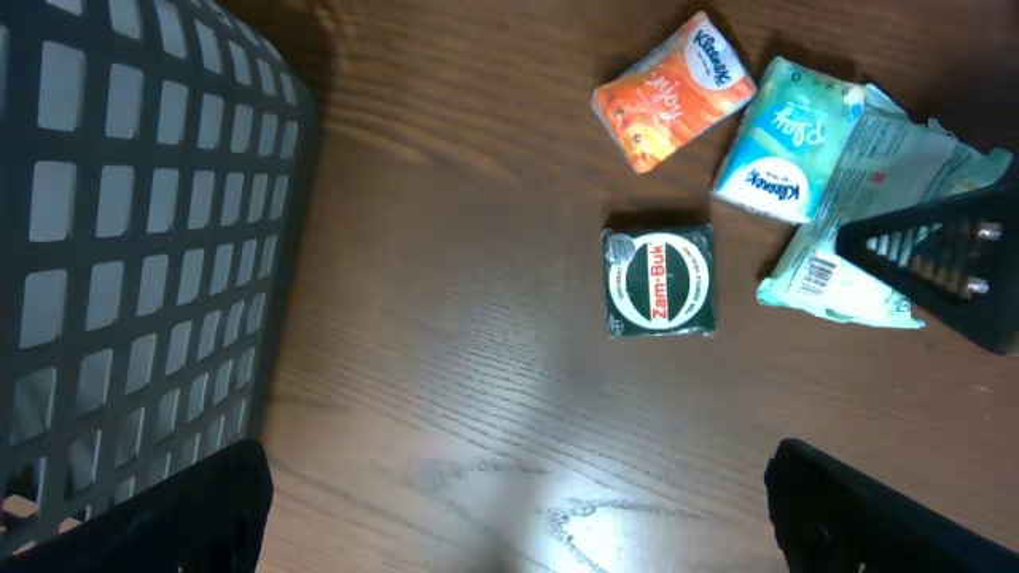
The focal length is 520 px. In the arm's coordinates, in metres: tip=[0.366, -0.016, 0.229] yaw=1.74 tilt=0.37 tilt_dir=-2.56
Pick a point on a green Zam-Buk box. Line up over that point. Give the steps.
Green Zam-Buk box: pixel (659, 261)
Going straight down, the gripper lands at: (569, 295)
Gap right in the picture ≈ 0.052 m
Gap up in the picture ≈ 0.025 m
Picture right, in the arm's axes = (cos(yaw), sin(yaw)) = (cos(1.74), sin(1.74)) = (-0.168, 0.986)
Picture up, in the arm's axes = (-sin(yaw), cos(yaw)) = (-0.986, -0.168)
Move = gap right * picture right + gap up * picture up = 0.052 * (-0.168, 0.986) + 0.025 * (-0.986, -0.168) = (-0.033, 0.047) m
Goal = tip + move = (0.366, -0.016) + (-0.033, 0.047) = (0.333, 0.031) m
Distance to move = sqrt((-0.033)^2 + 0.047^2) = 0.057 m
Lined up before moving (within 0.02 m)? 0.057 >= 0.02, so no
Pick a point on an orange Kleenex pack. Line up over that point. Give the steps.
Orange Kleenex pack: pixel (688, 86)
Going straight down, the gripper lands at: (569, 295)
Gap right in the picture ≈ 0.061 m
Gap up in the picture ≈ 0.117 m
Picture right, in the arm's axes = (cos(yaw), sin(yaw)) = (cos(1.74), sin(1.74)) = (-0.168, 0.986)
Picture up, in the arm's axes = (-sin(yaw), cos(yaw)) = (-0.986, -0.168)
Move = gap right * picture right + gap up * picture up = 0.061 * (-0.168, 0.986) + 0.117 * (-0.986, -0.168) = (-0.126, 0.040) m
Goal = tip + move = (0.366, -0.016) + (-0.126, 0.040) = (0.240, 0.024) m
Distance to move = sqrt((-0.126)^2 + 0.040^2) = 0.132 m
Lined up before moving (within 0.02 m)? 0.132 >= 0.02, so no
